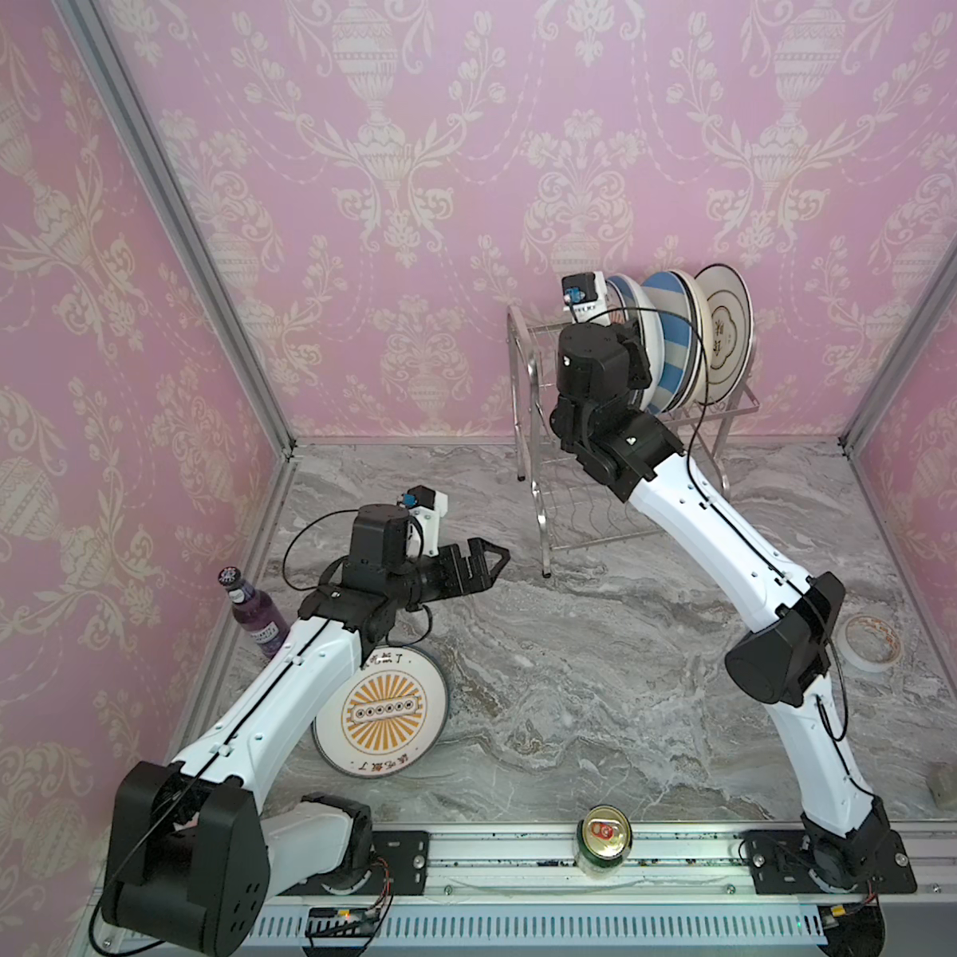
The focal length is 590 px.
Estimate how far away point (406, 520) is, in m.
0.66
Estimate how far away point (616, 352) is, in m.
0.57
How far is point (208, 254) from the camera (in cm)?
95.4
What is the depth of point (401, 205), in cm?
90.0
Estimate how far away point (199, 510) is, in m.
0.99
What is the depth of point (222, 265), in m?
0.98
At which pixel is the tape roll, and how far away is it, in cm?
(868, 642), 95.2 cm
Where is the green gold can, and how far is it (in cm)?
(604, 839), 67.7 cm
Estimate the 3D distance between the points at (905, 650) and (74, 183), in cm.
132.8
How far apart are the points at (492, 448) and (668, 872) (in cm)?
79.6
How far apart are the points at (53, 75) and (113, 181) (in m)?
0.12
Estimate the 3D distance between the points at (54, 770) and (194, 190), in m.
0.80
